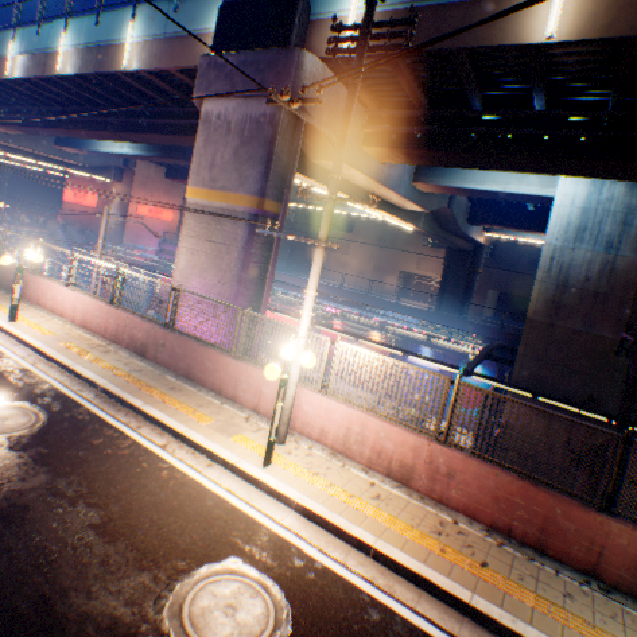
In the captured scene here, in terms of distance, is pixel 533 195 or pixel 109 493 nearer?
pixel 109 493

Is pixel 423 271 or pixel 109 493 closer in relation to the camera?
pixel 109 493

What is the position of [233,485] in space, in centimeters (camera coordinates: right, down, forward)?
(-144, 280, 763)

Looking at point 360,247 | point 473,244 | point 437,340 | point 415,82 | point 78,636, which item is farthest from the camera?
point 360,247

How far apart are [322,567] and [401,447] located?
279 centimetres

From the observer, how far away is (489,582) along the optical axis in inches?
252

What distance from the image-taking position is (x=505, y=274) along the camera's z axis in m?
47.7

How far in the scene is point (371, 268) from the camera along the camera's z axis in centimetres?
5592

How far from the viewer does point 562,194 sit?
1639cm

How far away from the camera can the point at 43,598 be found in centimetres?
490

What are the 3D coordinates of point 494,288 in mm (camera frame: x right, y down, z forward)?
(19756, -3509, 48351)

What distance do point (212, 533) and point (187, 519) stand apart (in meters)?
0.46

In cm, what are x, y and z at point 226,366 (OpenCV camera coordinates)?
(-222, 113, 1060)

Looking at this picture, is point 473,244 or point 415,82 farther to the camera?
point 473,244

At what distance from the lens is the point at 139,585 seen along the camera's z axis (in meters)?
5.33

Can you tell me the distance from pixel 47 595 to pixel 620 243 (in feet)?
60.4

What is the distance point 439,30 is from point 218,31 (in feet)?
22.6

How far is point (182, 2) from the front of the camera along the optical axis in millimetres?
14327

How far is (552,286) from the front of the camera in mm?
16764

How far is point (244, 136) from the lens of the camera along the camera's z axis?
12137mm

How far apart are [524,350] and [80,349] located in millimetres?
15714

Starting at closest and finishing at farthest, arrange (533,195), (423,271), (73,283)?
(73,283), (533,195), (423,271)

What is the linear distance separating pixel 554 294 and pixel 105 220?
17709 millimetres
